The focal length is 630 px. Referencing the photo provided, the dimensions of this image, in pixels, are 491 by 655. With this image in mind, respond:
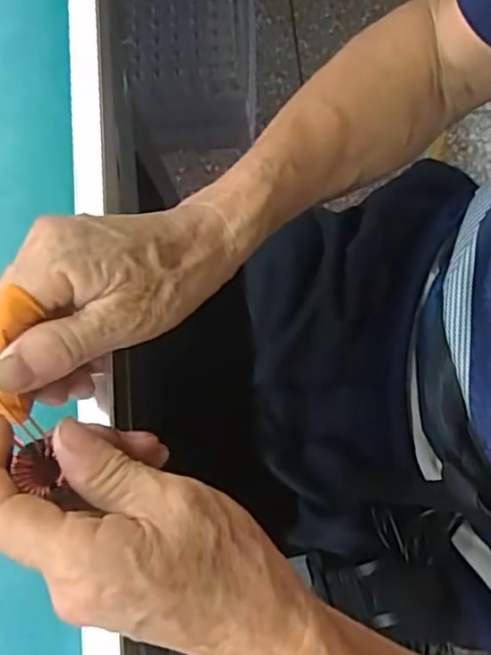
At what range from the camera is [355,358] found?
0.43 meters

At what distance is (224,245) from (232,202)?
25 millimetres

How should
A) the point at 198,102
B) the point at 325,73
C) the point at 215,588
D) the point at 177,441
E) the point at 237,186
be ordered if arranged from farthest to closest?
the point at 198,102, the point at 177,441, the point at 325,73, the point at 237,186, the point at 215,588

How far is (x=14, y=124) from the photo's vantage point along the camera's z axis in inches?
15.00

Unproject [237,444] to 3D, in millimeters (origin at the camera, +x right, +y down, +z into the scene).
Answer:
(-6, 92, 505)

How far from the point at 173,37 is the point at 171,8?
75 mm

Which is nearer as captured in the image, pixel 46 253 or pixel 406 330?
pixel 46 253

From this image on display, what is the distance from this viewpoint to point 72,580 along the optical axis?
21.4 cm

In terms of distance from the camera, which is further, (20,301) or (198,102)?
(198,102)

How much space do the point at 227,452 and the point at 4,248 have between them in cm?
23.7

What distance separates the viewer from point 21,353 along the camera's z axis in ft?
0.84

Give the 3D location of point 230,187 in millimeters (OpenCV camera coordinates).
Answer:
(-8, -71, 317)

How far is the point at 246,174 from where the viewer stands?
12.58 inches

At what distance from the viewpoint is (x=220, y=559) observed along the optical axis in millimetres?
233

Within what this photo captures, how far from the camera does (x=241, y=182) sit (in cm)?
31.7

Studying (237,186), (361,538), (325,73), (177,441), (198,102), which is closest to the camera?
(237,186)

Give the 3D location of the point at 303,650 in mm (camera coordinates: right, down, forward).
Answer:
(22, 119, 241)

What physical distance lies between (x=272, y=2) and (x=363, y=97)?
3.359 ft

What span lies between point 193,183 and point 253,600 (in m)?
1.00

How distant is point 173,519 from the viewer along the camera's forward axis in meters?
0.23

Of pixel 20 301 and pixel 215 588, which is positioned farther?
pixel 20 301

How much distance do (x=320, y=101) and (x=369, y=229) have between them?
0.14 meters

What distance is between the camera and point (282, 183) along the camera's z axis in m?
0.32
